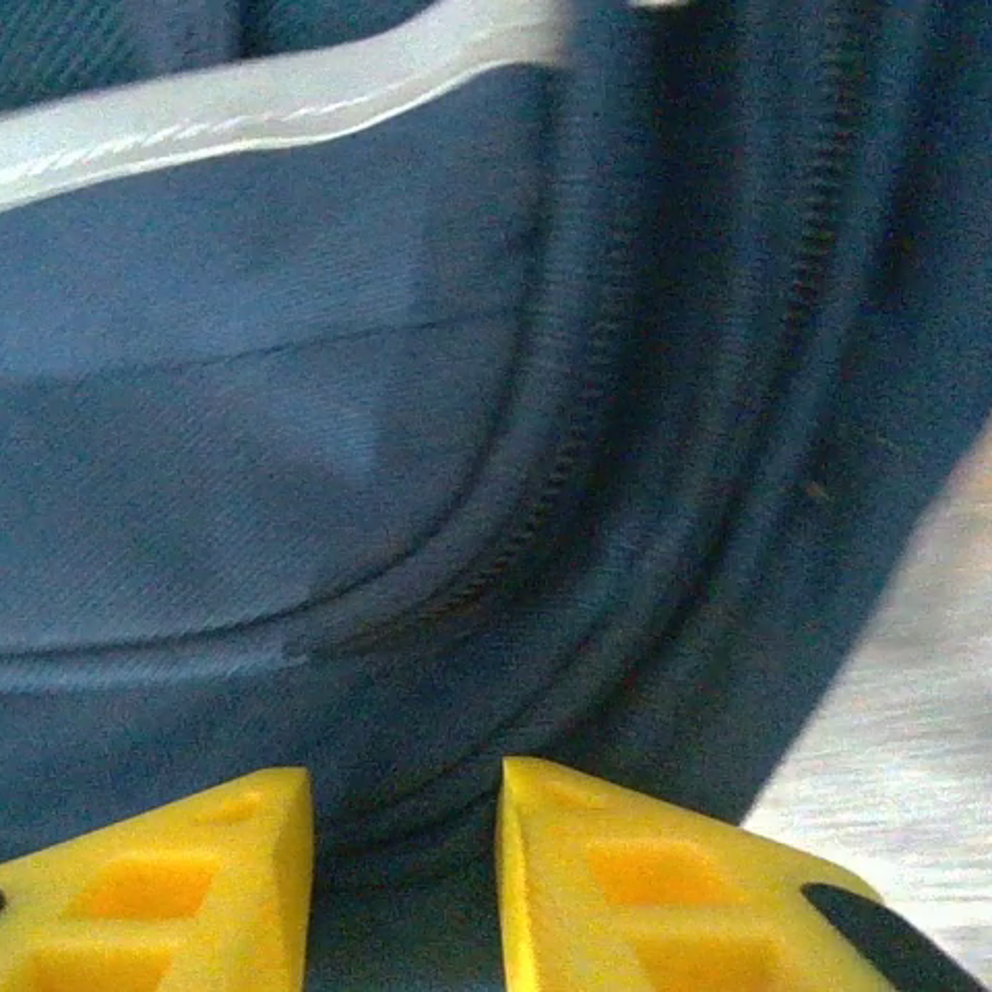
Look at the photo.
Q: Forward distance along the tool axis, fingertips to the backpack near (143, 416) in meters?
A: 0.010
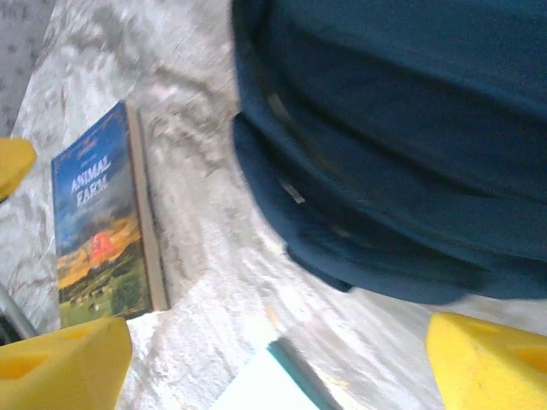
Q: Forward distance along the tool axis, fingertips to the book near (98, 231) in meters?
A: 0.216
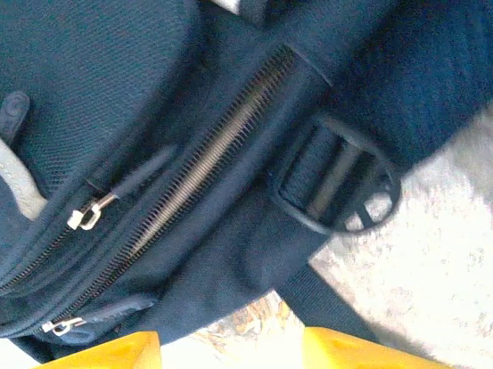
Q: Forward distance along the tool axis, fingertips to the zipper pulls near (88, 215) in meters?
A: 0.051
